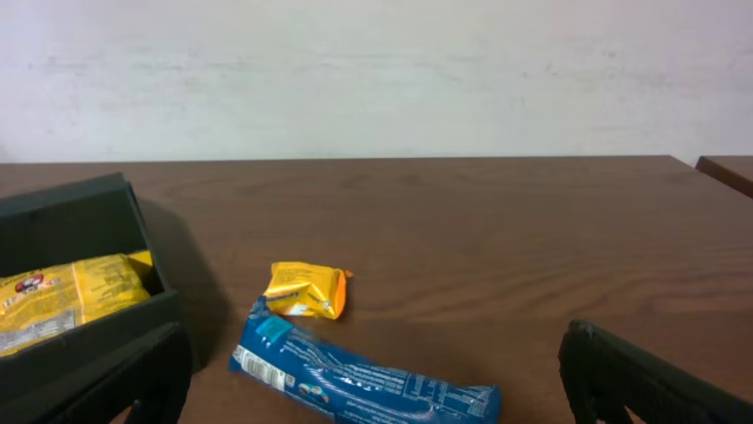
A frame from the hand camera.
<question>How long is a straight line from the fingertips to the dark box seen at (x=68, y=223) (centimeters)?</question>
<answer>35.3cm</answer>
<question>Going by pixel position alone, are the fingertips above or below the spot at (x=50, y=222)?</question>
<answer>Below</answer>
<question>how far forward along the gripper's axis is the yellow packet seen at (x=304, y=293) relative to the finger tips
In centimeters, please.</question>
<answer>18.0cm</answer>
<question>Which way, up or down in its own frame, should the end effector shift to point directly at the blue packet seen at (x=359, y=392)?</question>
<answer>Down</answer>
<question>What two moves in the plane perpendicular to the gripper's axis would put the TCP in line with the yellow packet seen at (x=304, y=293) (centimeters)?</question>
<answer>Left: 5.7cm / down: 11.8cm</answer>
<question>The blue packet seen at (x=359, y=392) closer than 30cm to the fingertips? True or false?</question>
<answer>True</answer>
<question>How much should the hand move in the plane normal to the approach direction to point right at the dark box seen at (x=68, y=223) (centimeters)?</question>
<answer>Left: 26.6cm / down: 7.5cm</answer>
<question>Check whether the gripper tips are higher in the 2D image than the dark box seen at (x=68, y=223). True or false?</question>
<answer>False</answer>
